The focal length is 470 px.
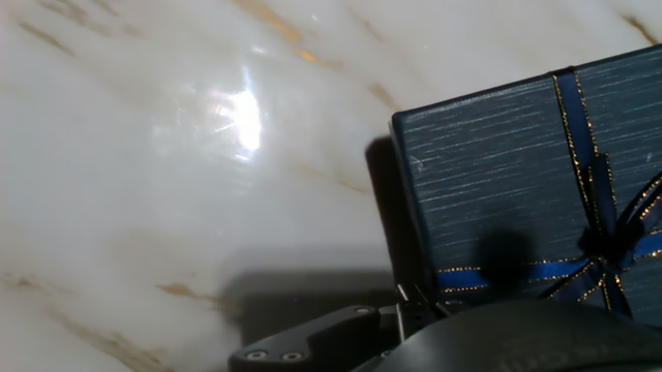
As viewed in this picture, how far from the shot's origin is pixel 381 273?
267 millimetres

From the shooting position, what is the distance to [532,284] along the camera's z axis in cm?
20.3

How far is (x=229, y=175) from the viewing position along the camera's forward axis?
0.253m

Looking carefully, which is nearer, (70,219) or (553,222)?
(553,222)

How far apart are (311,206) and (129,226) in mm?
96

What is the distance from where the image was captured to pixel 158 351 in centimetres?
24.5

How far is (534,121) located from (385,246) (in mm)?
108

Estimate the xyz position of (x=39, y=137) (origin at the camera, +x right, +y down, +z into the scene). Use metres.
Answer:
(-0.150, -0.025, 0.237)

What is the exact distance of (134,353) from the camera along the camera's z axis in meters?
0.243

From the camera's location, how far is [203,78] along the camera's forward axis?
0.252 m

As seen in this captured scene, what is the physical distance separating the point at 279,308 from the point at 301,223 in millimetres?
48

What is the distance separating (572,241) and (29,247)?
25.7 centimetres

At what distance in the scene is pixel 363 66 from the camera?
269 mm

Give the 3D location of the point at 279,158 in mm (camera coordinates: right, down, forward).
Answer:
(-32, -16, 259)

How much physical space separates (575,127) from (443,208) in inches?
2.58

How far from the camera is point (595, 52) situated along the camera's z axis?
29.7cm

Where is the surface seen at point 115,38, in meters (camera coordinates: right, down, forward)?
(-0.116, -0.078, 0.245)

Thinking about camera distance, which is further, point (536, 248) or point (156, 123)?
point (156, 123)

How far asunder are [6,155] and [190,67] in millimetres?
101

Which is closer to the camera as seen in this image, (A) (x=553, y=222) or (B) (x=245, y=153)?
(A) (x=553, y=222)

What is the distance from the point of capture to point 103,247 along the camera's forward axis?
24.1cm
